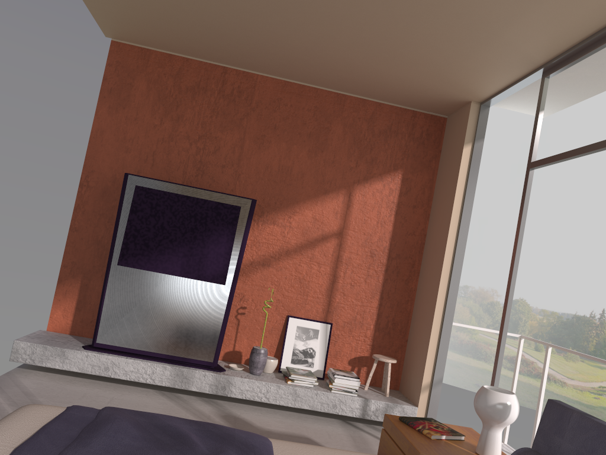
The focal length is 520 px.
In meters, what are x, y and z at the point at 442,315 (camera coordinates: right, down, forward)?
(1.28, 0.81, 4.83)

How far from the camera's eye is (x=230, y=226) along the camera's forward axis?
15.8ft

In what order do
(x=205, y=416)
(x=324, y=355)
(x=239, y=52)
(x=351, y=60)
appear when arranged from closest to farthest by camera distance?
(x=205, y=416) → (x=351, y=60) → (x=239, y=52) → (x=324, y=355)

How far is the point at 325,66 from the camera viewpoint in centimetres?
481

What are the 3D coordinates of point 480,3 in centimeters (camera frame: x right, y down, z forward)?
(111, -140, 328)

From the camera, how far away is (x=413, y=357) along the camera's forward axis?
201 inches

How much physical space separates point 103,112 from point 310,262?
251 centimetres

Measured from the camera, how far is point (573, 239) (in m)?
19.6

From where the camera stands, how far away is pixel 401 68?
4.52 m

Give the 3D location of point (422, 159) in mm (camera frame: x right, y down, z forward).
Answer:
(1251, -707, 5479)

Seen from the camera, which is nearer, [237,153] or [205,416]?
[205,416]

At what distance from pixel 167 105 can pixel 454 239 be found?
306 centimetres

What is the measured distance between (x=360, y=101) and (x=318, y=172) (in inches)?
34.2

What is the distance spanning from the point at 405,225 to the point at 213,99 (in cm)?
233

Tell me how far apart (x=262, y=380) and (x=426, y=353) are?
59.7 inches

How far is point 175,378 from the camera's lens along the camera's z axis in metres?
4.52

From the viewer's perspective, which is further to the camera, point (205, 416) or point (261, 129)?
point (261, 129)

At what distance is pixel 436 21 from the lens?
11.8 ft

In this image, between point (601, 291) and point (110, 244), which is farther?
point (601, 291)

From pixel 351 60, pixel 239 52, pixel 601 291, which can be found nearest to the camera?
pixel 351 60

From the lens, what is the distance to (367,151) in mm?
5412

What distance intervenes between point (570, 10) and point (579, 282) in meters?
18.5

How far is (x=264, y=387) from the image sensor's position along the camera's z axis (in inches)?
182
